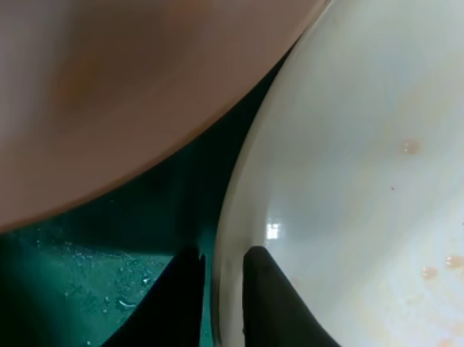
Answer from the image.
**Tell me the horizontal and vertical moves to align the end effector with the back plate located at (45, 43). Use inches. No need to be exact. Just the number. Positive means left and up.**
1, 2

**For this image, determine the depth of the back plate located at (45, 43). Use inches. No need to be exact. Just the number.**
3

